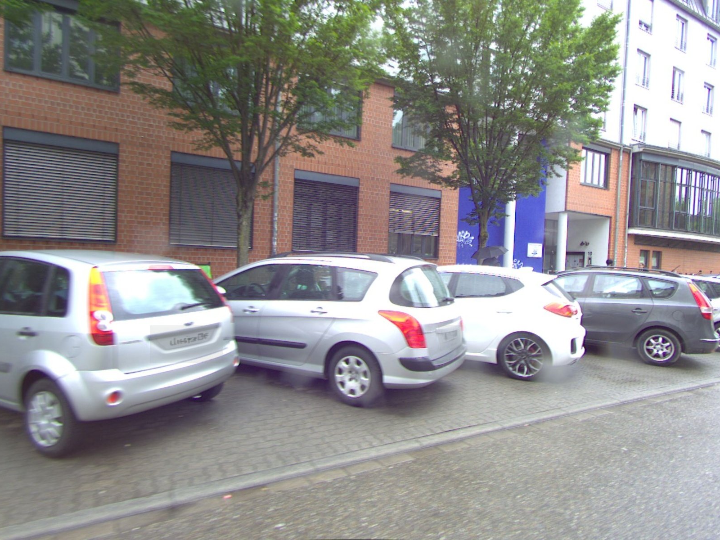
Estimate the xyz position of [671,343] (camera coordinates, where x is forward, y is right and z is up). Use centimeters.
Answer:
(726, 510, -116)

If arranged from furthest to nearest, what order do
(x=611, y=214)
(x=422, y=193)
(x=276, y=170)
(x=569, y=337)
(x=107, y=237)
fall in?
(x=611, y=214) → (x=422, y=193) → (x=276, y=170) → (x=107, y=237) → (x=569, y=337)

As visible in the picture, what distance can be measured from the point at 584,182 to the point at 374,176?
12361 mm

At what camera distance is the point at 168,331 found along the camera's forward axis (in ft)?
11.8

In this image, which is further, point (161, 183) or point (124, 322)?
point (161, 183)

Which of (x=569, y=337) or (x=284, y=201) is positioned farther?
(x=284, y=201)

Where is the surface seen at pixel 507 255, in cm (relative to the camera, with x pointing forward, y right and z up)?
(1937, 644, 60)

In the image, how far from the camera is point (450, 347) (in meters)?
4.99

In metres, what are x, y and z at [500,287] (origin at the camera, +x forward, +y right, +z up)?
(6.24, 1.98, -0.23)

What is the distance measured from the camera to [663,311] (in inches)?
290

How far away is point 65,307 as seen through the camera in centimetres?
319

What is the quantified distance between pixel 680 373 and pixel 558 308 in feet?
8.29

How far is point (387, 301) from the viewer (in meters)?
4.55

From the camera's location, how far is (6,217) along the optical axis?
34.3 feet

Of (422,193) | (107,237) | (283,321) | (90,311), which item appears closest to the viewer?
(90,311)

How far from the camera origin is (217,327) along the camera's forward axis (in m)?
4.07

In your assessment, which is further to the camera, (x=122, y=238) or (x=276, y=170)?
(x=276, y=170)

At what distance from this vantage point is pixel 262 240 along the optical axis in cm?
1354

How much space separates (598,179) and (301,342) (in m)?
22.7

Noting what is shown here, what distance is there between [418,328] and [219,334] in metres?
1.92

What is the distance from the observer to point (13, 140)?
1046cm

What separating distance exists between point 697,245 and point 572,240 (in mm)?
9817

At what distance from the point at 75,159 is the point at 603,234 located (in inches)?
904
